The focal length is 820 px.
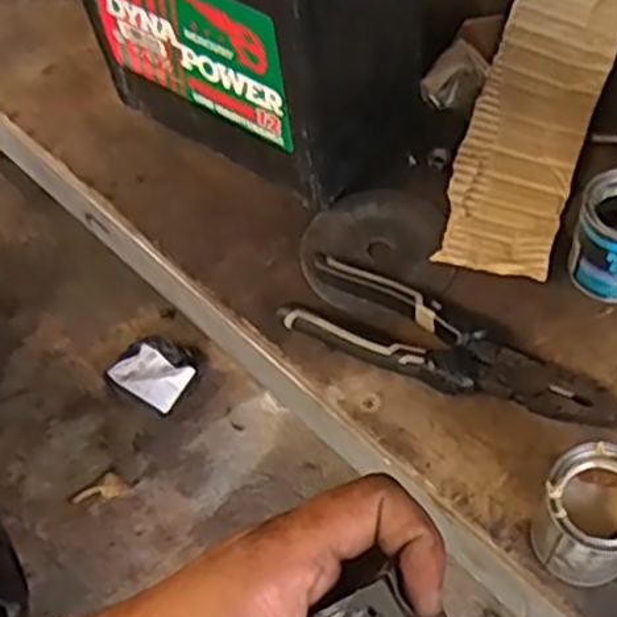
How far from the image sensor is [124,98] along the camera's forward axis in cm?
63.4

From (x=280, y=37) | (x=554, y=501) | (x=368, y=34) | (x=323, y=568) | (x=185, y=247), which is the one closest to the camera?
(x=323, y=568)

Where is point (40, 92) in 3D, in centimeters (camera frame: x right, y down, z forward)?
(-20.6, -16.6, 67.7)

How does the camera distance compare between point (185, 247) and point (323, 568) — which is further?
point (185, 247)

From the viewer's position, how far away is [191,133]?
0.61 meters

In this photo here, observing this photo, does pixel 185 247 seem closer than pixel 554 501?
No

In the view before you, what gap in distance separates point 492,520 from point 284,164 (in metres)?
0.28

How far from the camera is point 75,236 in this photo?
6.062 ft

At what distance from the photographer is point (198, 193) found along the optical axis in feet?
1.95

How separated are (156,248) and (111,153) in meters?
0.09

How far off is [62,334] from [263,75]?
1.34 metres

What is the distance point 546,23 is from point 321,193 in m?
0.23

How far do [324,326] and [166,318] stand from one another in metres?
1.31

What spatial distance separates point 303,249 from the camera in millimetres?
551

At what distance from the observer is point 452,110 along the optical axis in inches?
24.24

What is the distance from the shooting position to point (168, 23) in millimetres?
530

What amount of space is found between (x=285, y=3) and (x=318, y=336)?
7.38 inches

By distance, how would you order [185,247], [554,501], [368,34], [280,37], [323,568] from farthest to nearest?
[185,247] > [368,34] > [280,37] > [554,501] > [323,568]

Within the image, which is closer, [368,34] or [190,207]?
[368,34]

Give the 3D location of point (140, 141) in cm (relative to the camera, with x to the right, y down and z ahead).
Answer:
(-12.0, -12.0, 62.2)

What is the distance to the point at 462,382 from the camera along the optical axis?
468 mm

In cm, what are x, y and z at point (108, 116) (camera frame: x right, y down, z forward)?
(-14.5, -14.0, 63.7)

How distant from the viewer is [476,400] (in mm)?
478
